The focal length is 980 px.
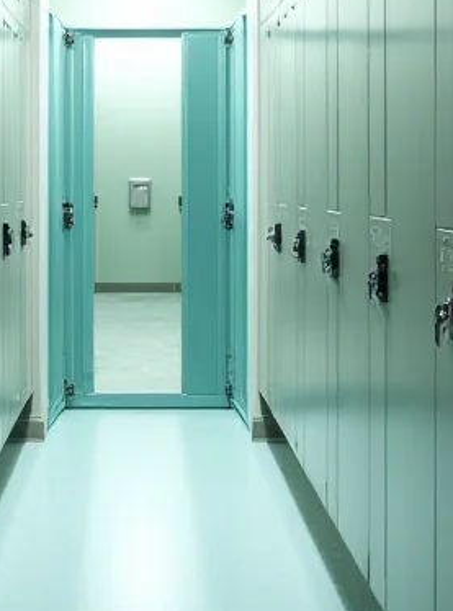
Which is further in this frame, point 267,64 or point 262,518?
point 267,64

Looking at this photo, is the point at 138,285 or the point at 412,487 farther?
the point at 138,285

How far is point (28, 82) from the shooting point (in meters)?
5.53

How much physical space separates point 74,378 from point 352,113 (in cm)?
382

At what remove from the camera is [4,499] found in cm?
466

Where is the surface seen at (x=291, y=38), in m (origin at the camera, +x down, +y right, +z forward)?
(-1.22, 0.30, 4.42)

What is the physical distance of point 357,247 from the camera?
10.3ft

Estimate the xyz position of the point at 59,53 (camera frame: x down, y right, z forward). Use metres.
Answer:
(-1.60, -1.05, 6.04)

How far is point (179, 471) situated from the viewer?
5.19m

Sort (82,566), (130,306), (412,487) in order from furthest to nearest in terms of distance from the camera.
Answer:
(130,306) > (82,566) > (412,487)

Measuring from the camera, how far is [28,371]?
570cm

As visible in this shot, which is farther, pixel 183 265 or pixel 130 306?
pixel 130 306

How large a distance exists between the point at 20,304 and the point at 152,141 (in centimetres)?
674

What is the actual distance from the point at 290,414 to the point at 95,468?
118cm

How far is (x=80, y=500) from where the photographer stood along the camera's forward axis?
4.67 m

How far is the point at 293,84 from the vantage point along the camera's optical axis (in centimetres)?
439

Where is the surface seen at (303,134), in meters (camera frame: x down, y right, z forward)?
(-0.73, 0.33, 4.15)

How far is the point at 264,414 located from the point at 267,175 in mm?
1417

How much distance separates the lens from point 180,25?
21.2 ft

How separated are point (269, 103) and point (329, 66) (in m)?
1.79

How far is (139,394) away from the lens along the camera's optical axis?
6596mm

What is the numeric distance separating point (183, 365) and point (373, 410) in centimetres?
365

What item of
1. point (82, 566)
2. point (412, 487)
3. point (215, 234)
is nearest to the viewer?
point (412, 487)
